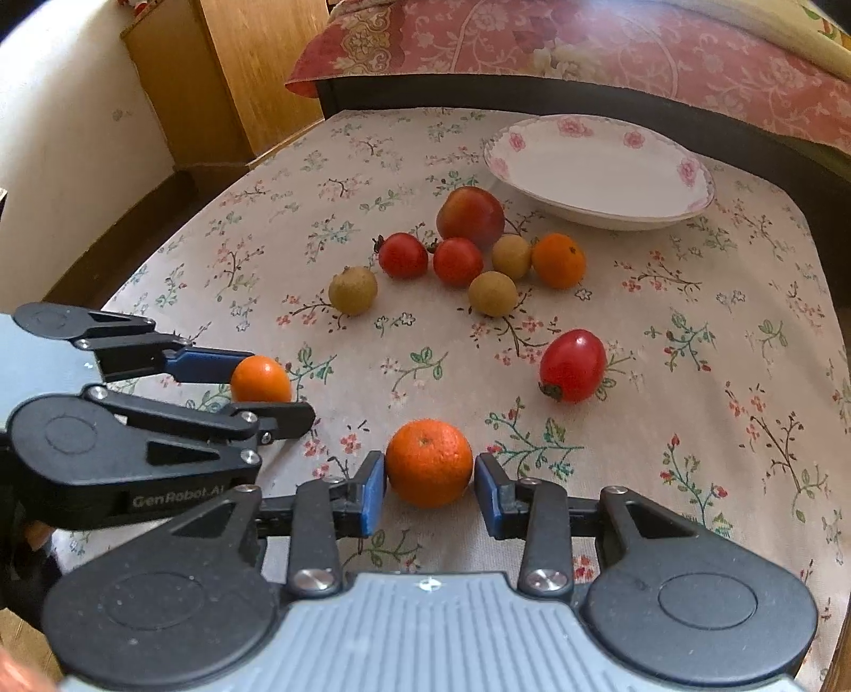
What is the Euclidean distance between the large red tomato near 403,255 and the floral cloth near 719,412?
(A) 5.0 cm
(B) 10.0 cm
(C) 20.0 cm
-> (C)
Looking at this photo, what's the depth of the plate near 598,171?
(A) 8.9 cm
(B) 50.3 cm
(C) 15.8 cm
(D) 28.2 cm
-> (D)
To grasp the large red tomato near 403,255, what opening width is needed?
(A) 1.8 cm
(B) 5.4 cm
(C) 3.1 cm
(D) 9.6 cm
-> (C)
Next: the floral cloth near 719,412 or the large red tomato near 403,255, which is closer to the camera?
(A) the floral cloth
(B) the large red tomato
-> (A)
